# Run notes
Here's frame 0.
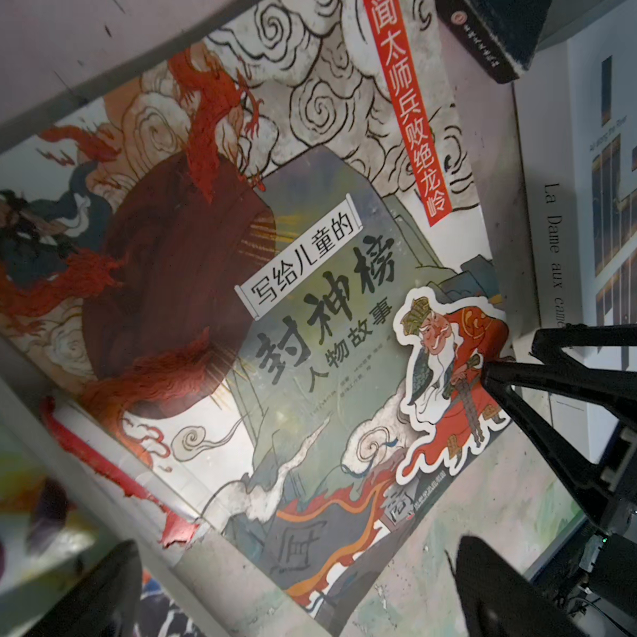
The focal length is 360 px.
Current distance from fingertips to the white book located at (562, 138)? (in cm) 21.5cm
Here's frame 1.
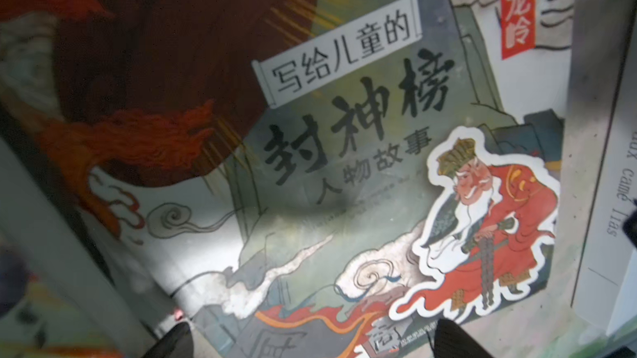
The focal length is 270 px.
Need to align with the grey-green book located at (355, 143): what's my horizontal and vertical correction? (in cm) right 1.8cm; up 5.0cm
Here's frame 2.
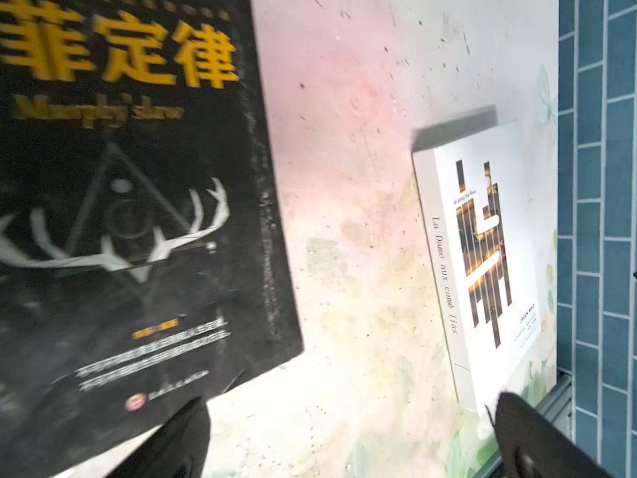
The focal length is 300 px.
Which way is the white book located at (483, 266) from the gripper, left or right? right
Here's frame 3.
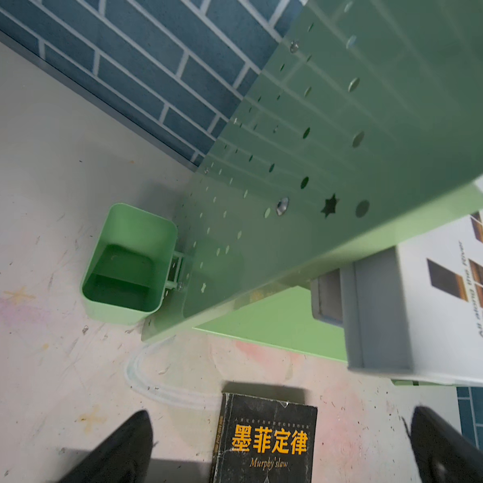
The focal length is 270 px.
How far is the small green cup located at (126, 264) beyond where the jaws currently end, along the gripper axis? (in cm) 22.4cm
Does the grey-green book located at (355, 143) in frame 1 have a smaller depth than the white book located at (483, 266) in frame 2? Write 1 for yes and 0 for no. 1
